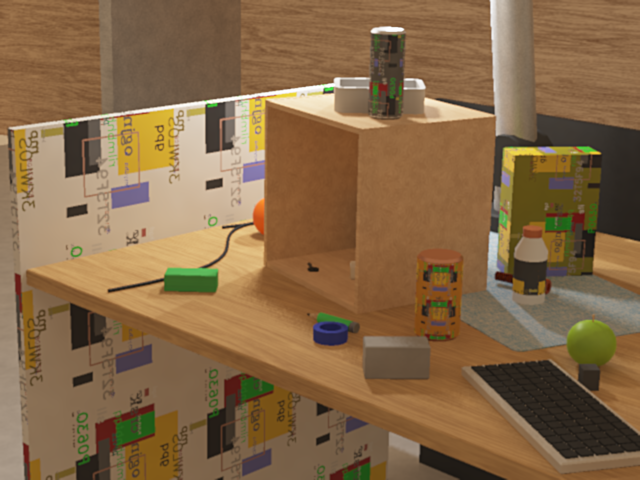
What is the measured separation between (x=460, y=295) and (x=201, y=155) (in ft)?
2.350

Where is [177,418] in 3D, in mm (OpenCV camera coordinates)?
(-274, 343, 2417)

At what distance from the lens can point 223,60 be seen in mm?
4572

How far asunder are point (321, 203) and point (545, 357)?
22.31 inches

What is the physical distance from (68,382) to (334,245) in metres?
0.526

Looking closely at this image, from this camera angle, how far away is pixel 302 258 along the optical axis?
7.060 feet

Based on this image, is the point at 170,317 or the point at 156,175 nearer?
the point at 170,317

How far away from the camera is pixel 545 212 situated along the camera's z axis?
2074 mm

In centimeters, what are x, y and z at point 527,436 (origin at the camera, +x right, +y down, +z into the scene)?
(24.3, 23.0, 147.3)

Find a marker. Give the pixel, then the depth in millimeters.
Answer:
[327, 317], 1847 millimeters

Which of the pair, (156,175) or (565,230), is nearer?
(565,230)

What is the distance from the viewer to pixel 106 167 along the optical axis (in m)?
2.175

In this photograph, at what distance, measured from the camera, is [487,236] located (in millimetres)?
2003

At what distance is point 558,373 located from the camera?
64.62 inches

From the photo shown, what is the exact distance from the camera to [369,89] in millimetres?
1907

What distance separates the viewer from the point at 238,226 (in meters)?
2.365

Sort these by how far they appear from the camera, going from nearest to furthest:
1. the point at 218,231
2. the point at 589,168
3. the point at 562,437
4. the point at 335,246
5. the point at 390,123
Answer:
the point at 562,437 < the point at 390,123 < the point at 589,168 < the point at 335,246 < the point at 218,231

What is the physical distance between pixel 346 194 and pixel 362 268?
32.2 centimetres

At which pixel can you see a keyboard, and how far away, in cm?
(557,415), 150.9 cm
